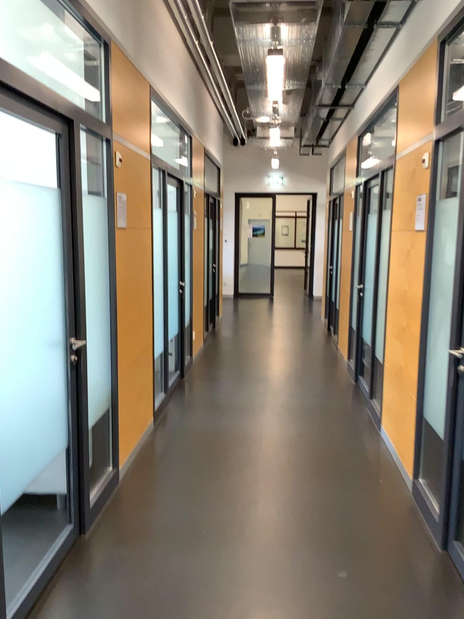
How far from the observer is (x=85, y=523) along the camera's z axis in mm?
3076

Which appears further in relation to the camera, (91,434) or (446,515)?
(91,434)

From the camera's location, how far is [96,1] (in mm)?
3159

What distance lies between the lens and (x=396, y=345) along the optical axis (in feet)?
13.0

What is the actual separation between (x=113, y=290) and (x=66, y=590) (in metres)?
1.74

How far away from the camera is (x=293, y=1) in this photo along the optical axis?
4066 millimetres

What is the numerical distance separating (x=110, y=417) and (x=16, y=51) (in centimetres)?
227

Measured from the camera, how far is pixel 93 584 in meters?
2.61

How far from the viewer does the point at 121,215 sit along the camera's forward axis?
3679 mm

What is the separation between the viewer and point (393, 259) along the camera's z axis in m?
4.00

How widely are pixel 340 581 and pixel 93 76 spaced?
3.23 m

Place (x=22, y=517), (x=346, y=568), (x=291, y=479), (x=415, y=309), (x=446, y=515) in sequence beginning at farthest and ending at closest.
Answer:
(x=291, y=479) → (x=415, y=309) → (x=22, y=517) → (x=446, y=515) → (x=346, y=568)

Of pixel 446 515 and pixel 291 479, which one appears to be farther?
pixel 291 479

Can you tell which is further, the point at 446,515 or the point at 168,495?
the point at 168,495

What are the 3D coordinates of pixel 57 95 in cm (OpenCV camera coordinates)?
(-73, -90, 250)

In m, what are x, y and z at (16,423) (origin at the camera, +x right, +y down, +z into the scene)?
(-1.20, 0.63, 3.28)

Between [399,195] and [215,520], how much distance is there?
2356mm

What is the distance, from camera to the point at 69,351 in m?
2.86

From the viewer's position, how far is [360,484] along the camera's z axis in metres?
3.66

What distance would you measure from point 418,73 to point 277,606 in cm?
307

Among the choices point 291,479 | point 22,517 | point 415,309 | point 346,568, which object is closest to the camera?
point 346,568

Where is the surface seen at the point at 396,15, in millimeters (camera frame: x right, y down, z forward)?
(1078, -1927, 3862)

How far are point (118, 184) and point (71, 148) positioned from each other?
0.91 metres
